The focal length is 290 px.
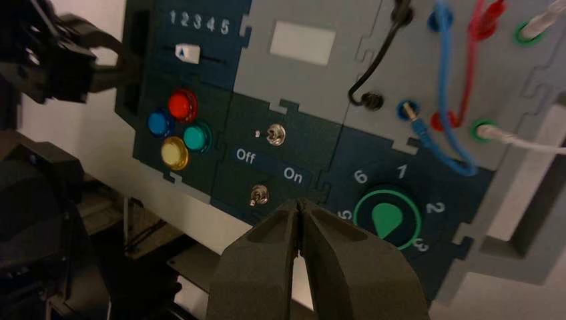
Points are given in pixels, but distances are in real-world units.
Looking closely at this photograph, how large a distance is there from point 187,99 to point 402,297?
0.763 feet

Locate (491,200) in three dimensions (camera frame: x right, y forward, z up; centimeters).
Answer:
(13.0, 17.5, -2.6)

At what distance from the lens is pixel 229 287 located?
7.0 centimetres

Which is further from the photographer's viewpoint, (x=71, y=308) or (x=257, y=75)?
(x=71, y=308)

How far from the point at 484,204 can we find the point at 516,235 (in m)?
0.04

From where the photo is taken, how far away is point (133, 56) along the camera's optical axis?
0.28m

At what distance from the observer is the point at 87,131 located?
460 millimetres

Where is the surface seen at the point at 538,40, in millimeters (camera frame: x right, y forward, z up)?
(141, 155, 65)

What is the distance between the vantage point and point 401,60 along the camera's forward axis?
186mm

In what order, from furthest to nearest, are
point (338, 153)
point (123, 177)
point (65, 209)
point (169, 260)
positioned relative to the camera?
point (169, 260) > point (123, 177) > point (65, 209) > point (338, 153)

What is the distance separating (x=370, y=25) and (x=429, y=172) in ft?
0.35

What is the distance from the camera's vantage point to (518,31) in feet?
0.52

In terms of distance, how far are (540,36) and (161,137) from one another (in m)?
0.29

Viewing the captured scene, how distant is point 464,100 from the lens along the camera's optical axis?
6.83 inches

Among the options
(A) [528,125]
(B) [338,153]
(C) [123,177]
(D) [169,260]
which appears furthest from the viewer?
(D) [169,260]

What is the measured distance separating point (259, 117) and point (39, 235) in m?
0.29

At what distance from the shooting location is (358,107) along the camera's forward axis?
0.663 ft

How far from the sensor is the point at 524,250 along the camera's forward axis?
0.592 feet

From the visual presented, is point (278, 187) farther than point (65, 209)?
No

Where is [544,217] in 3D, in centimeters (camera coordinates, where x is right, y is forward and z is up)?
(16.1, 17.2, -3.6)

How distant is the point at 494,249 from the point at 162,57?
1.015ft

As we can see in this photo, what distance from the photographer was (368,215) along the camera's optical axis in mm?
189

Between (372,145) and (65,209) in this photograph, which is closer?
(372,145)
